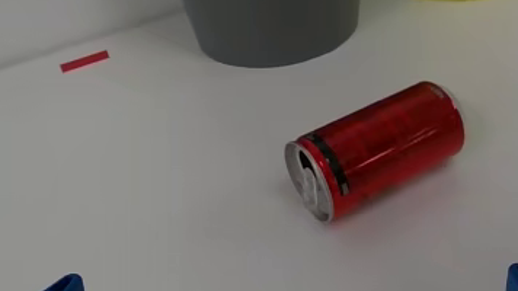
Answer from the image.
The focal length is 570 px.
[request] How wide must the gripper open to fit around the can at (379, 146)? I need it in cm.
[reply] 5.1 centimeters
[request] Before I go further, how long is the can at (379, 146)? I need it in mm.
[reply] 108 millimeters
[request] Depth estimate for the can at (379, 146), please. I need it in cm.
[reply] 32.6 centimeters
